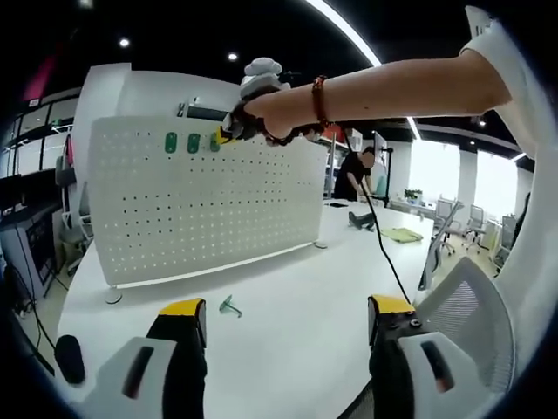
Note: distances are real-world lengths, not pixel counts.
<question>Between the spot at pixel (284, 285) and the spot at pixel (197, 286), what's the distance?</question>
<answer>20.8 centimeters</answer>
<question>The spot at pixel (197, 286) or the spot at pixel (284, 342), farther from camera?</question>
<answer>the spot at pixel (197, 286)</answer>
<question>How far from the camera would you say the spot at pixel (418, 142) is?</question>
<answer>423.4 centimeters</answer>
